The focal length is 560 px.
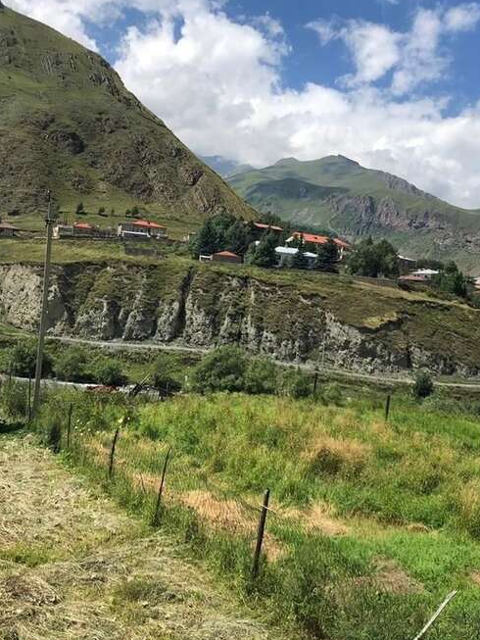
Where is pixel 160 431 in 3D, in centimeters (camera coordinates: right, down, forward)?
(-225, 314, 1596)

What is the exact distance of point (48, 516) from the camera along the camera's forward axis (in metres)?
9.43

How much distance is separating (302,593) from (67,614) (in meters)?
2.71

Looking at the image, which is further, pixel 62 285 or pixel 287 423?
pixel 62 285

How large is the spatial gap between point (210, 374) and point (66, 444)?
96.0ft

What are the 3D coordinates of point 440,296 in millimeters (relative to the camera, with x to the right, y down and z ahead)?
(27982, -3293, 76989)

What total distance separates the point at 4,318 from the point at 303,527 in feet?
225

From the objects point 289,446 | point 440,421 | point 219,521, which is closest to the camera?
point 219,521

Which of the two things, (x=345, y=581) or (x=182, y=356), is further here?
(x=182, y=356)

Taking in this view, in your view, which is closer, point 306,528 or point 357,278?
point 306,528

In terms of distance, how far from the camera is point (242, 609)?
6917 millimetres

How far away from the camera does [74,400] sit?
18790 mm

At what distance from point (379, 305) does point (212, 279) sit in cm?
2167

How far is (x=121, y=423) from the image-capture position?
53.6ft

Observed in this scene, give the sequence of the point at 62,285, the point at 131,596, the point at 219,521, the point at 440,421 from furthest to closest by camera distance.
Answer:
1. the point at 62,285
2. the point at 440,421
3. the point at 219,521
4. the point at 131,596

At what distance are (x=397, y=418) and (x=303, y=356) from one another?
158ft

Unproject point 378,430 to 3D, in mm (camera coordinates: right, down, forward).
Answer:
(3832, 3046, 15492)

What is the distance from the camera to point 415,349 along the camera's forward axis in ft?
215

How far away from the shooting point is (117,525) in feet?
29.9

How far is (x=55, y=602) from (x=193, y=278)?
219ft

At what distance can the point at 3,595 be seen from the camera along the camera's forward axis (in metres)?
6.76

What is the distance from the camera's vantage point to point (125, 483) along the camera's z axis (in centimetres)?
1055

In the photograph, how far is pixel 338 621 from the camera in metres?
6.28
